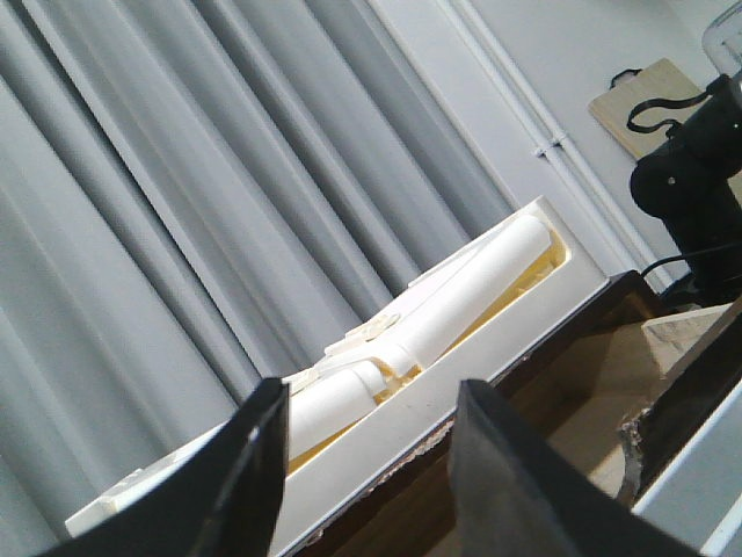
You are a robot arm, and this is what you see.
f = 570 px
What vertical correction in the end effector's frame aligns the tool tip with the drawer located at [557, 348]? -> 3.9 inches down.
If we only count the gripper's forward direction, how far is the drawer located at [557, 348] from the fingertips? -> 7.9 inches.
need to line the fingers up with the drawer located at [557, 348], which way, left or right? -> Right.
